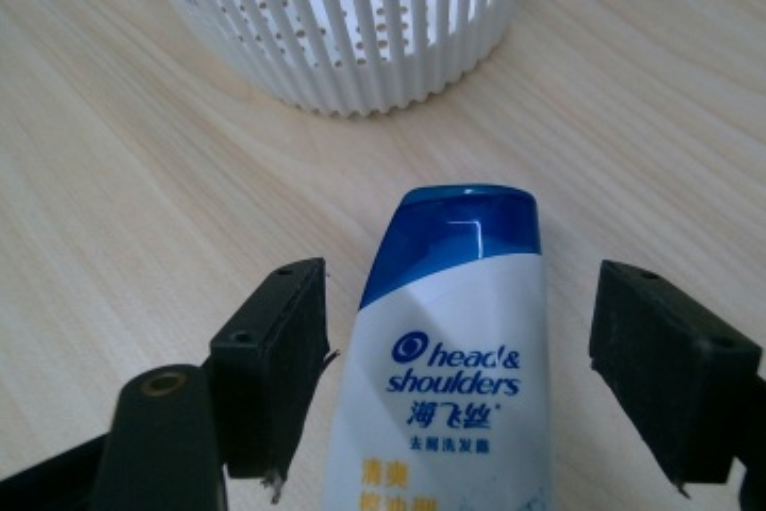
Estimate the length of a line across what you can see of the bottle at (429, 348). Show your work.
Real span ≈ 5.2 cm
Edge pixels: (350, 348), (545, 348)
Span in pixels = 545 - 350 = 195 px
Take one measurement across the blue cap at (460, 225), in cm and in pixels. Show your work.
Real span ≈ 4.8 cm
Edge pixels: (379, 251), (535, 202)
Span in pixels = √((535 - 379)² + (251 - 202)²) = 164 px
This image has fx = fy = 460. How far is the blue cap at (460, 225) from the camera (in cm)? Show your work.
Distance = focal length × real span / span in pixels = 460 × 4.8 / 164 = 13.5 cm
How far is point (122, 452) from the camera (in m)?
0.053
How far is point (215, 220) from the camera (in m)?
0.170
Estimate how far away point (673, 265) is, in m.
0.154
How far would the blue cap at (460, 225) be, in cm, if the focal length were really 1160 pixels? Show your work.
Distance = focal length × real span / span in pixels = 1160 × 4.8 / 164 = 34.0 cm
